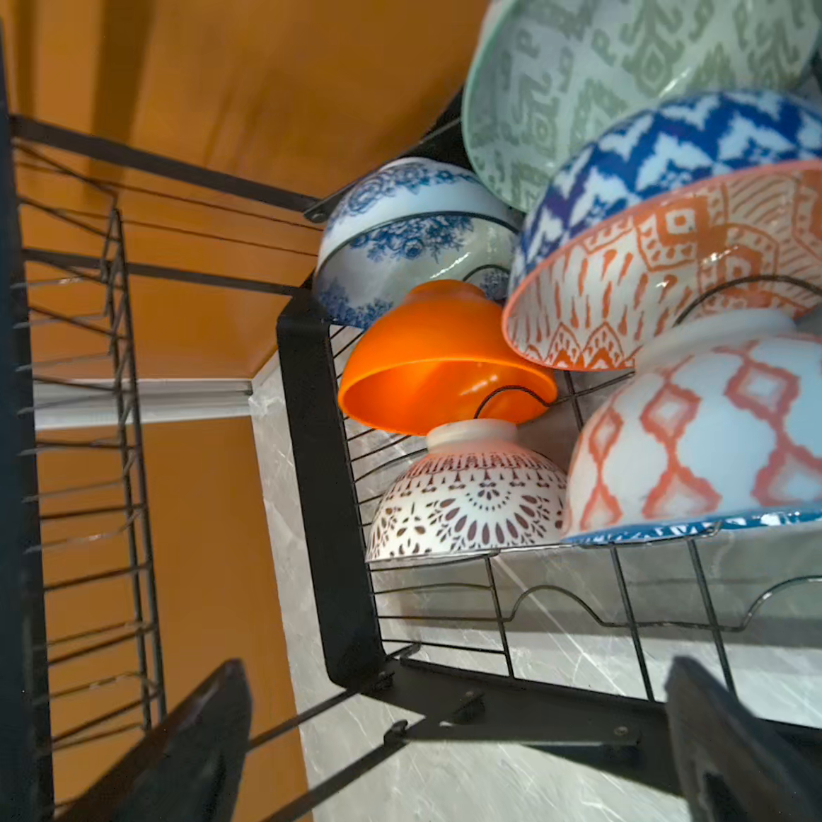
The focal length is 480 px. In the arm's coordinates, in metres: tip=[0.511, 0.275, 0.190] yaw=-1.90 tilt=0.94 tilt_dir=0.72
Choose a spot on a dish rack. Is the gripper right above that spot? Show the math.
Dish rack: pixel (4, 296)
Spot straight below the gripper: (756, 522)
Offset right in the image ≈ -0.108 m
Offset up in the image ≈ 0.079 m
Image right, in the arm's axes = (cos(yaw), sin(yaw)) = (cos(-1.90), sin(-1.90)) = (-0.323, -0.946)
Image up, in the arm's axes = (-sin(yaw), cos(yaw)) = (0.946, -0.323)
Move = offset right * image right + offset up * image up = -0.108 * (-0.323, -0.946) + 0.079 * (0.946, -0.323) = (0.110, 0.077) m
Goal = tip + move = (0.511, 0.275) + (0.110, 0.077) = (0.621, 0.352) m
Length of the move = sqrt(0.110^2 + 0.077^2) = 0.134 m
Lined up (within 0.02 m)? 0.134 >= 0.02, so no
